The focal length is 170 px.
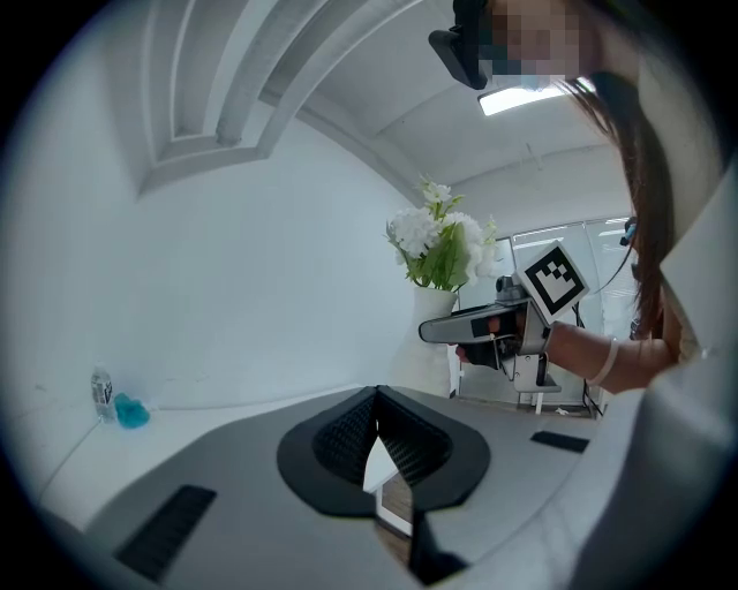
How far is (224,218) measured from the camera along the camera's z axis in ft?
0.924

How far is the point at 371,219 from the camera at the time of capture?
520mm

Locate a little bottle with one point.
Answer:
(104,393)

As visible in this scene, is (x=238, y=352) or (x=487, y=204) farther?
(x=487, y=204)

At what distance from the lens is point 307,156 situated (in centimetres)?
35.8

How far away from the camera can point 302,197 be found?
1.244 ft

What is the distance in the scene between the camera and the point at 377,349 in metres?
0.626

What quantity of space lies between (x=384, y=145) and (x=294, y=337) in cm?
68.2

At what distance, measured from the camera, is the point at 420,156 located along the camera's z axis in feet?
1.996

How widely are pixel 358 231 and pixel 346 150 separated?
24.7 cm

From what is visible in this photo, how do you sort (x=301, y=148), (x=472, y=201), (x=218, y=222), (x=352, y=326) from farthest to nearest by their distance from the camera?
(x=472, y=201), (x=352, y=326), (x=301, y=148), (x=218, y=222)

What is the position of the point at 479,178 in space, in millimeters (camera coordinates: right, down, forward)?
(779, -848, 986)

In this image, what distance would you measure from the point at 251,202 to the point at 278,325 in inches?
11.61

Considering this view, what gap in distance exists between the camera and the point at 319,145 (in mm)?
369

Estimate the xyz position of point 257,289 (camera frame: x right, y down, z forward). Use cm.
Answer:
(-25.8, -1.4, 35.8)

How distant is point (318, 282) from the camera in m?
0.450

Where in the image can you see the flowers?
[445, 248]

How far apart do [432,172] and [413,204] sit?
0.243 meters

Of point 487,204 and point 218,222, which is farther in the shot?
point 487,204
